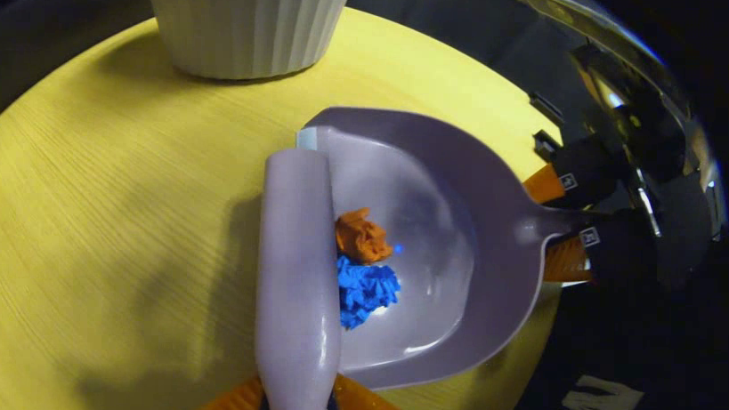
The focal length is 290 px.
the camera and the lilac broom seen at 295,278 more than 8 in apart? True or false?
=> false
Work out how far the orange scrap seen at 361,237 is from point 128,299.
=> 6.1 in
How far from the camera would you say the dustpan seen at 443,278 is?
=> 7.4 in
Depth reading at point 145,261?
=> 5.5 in
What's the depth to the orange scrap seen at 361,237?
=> 6.4 in
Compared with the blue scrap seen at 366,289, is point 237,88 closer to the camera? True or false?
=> false
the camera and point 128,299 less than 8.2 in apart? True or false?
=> true
